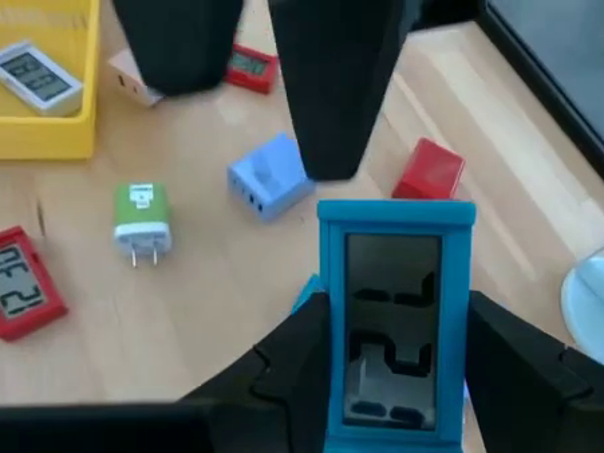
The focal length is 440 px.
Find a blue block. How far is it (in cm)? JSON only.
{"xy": [265, 176], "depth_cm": 31.9}
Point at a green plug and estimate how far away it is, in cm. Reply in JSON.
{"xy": [141, 221], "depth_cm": 27.3}
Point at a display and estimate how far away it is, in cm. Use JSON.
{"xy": [395, 315], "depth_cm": 10.0}
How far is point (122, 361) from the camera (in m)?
0.265
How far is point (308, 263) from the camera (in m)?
0.326
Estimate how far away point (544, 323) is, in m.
0.356
